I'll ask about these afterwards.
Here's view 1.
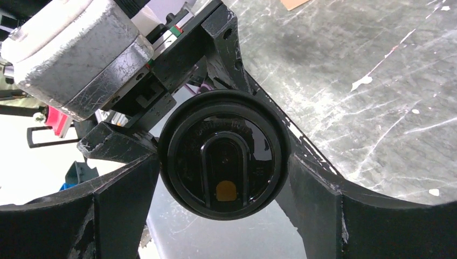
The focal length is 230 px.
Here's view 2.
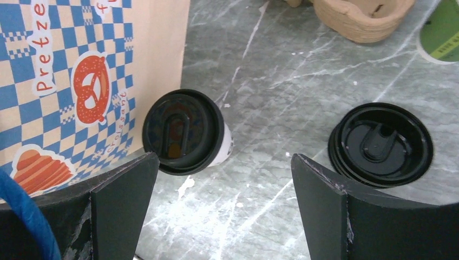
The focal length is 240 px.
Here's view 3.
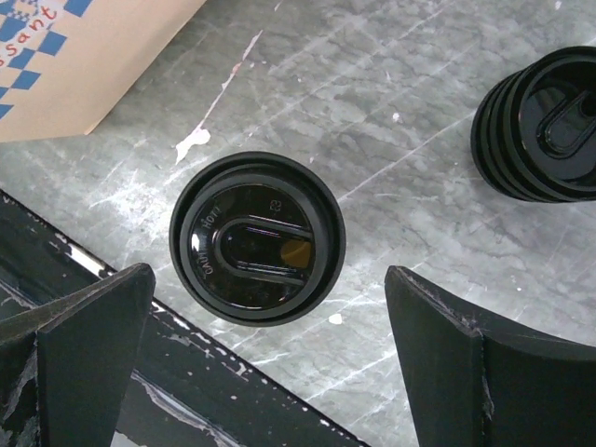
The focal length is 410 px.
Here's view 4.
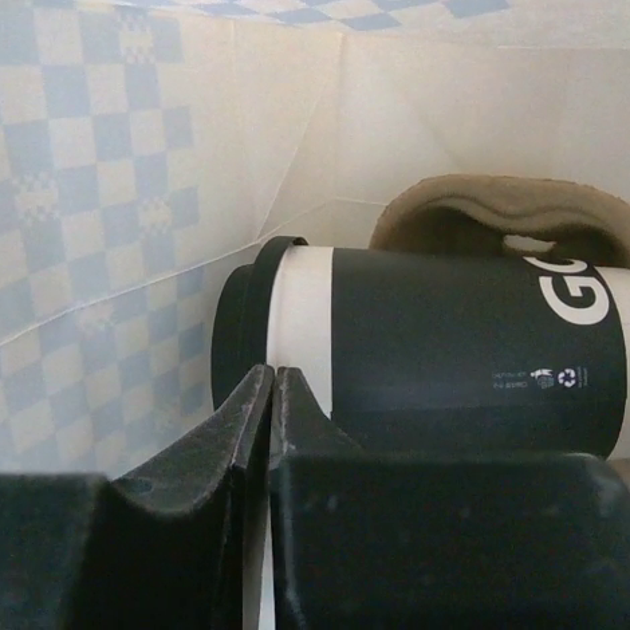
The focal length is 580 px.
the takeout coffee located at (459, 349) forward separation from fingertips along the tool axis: 0.015 metres
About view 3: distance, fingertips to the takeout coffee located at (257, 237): 0.046 metres
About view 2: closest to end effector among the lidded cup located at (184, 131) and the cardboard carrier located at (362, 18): the lidded cup
